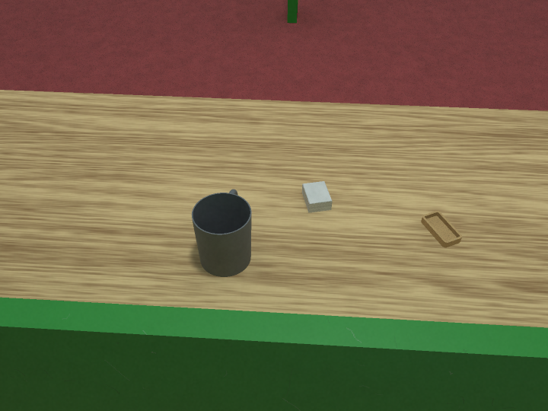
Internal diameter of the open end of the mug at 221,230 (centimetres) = 8.5
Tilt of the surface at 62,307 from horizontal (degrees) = 0
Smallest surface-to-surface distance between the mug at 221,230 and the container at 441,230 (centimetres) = 29.9
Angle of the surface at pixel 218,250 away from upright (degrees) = 2
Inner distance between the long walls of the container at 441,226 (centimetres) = 2.8
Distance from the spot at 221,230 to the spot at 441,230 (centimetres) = 36.8
